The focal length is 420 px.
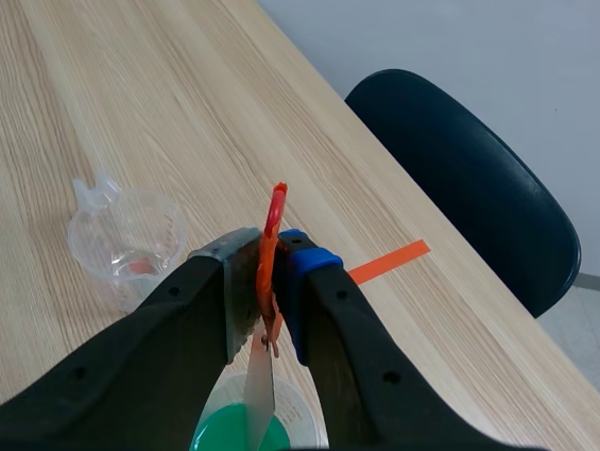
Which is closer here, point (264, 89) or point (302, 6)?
point (264, 89)

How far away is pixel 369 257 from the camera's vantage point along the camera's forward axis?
50.6 cm

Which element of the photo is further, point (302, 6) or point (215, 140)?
point (302, 6)

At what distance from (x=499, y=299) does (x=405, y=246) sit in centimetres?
13.5

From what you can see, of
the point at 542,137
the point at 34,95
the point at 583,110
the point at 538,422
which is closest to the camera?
the point at 538,422

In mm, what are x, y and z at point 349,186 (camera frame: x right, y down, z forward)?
(68, -53, 571)

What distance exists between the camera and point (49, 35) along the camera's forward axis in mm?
613

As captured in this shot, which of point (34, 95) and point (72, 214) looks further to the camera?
point (34, 95)

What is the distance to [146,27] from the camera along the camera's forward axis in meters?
0.680

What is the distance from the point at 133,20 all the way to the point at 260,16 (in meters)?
0.230

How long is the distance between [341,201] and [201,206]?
18.0 centimetres

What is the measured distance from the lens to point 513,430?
41.7 cm

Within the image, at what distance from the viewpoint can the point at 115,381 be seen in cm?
6.2

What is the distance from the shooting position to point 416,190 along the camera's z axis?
1.958 ft

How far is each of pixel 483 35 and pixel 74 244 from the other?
0.874 m

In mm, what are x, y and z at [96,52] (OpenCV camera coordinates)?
(-299, -253, 615)

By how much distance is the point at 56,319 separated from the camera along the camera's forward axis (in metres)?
0.381

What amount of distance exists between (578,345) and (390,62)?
1160 millimetres

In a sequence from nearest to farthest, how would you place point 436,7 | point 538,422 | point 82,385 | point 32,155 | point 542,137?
point 82,385
point 538,422
point 32,155
point 436,7
point 542,137

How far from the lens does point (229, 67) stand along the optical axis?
669 mm

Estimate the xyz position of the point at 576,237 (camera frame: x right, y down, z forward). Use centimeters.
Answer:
(34.9, 1.5, 51.3)

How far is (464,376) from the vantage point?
440 mm

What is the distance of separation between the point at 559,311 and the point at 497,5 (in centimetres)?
109.9
